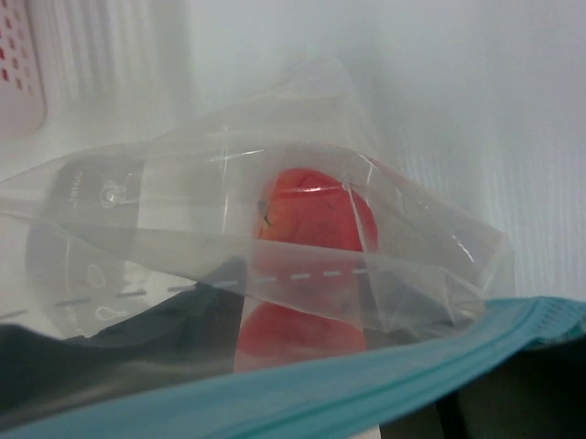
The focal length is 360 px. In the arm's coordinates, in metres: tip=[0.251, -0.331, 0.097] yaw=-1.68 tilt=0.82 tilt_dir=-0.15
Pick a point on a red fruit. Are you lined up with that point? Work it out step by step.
Red fruit: at (316, 216)
Going straight down, the gripper lands at: (297, 252)
Gap right in the image ≈ 0.009 m
Gap up in the image ≈ 0.020 m
Image right, in the arm's axes = (cos(yaw), sin(yaw)) = (cos(-1.68), sin(-1.68)) = (-0.109, -0.994)
Image up, in the arm's axes = (-sin(yaw), cos(yaw)) = (0.994, -0.109)
Move = gap right · image right + gap up · image up = 0.009 · (-0.109, -0.994) + 0.020 · (0.994, -0.109) = (0.019, -0.011) m
New position = tip + move = (0.251, -0.331) + (0.019, -0.011) = (0.270, -0.342) m
Distance to move = √(0.019² + (-0.011)²) = 0.022 m
Lined up (within 0.02 m)? 0.022 ≥ 0.02, so no
